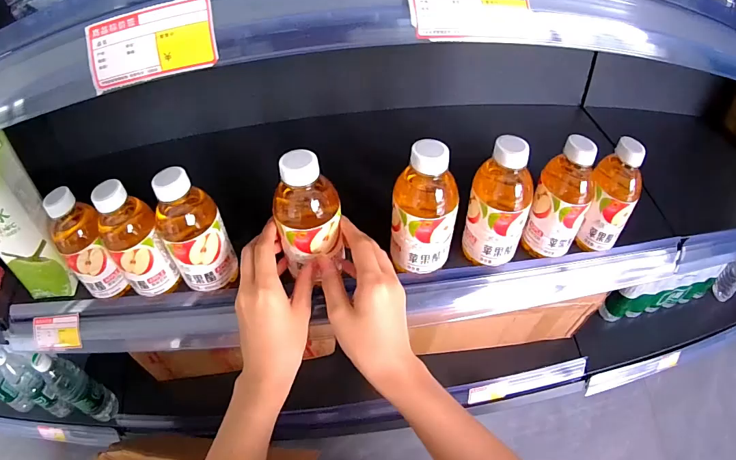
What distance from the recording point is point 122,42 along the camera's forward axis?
18.1 centimetres

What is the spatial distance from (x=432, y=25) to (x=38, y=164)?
2.281ft

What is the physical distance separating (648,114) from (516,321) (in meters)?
0.420

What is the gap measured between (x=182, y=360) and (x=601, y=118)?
32.49 inches

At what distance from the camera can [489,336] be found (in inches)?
27.25

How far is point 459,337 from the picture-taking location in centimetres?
69.1

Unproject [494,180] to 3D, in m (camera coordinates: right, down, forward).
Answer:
(0.116, -0.045, 0.371)

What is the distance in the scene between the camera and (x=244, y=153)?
591mm

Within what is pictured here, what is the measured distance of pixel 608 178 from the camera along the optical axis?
39.7cm

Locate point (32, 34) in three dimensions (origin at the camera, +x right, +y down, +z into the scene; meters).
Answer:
(-0.201, -0.132, 0.181)

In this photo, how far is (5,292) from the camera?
39.0 cm

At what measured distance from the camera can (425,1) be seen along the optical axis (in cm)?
19.7

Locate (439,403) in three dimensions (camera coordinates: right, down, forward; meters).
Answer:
(0.060, 0.132, 0.307)

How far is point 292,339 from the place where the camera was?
0.332 m

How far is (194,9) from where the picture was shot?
0.599 ft
